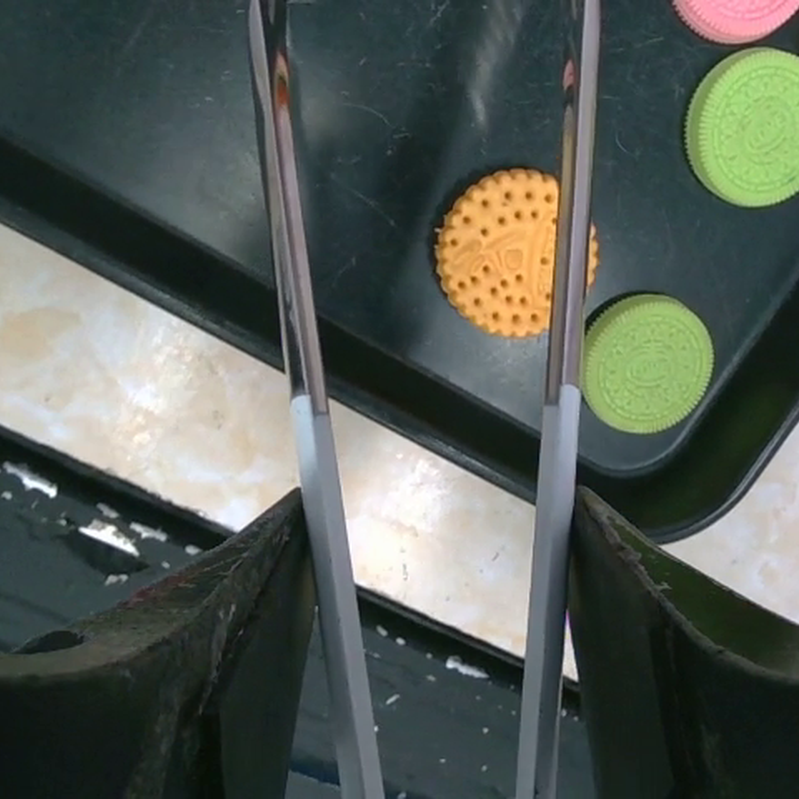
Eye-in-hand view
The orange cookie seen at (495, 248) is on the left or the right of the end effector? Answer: Right.
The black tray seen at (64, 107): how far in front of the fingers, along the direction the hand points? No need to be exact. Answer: About 10 cm.
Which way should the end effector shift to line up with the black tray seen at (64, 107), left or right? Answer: Left.
